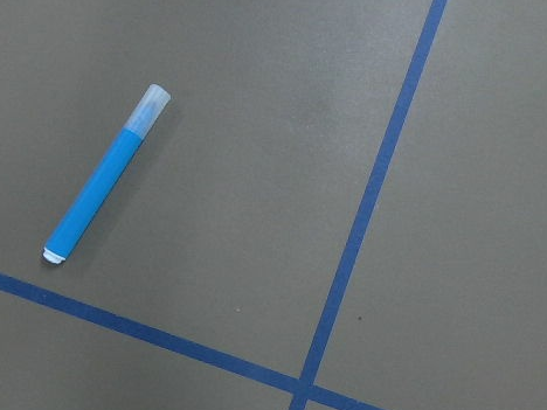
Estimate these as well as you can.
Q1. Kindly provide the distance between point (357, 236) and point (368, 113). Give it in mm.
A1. around 87 mm

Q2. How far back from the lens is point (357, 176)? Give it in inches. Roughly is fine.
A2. around 15 in

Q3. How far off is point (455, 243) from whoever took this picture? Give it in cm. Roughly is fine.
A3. around 38 cm

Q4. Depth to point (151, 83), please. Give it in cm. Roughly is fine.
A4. around 37 cm

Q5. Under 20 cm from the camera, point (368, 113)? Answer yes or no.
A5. no

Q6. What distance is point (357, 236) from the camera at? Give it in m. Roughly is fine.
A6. around 0.37 m

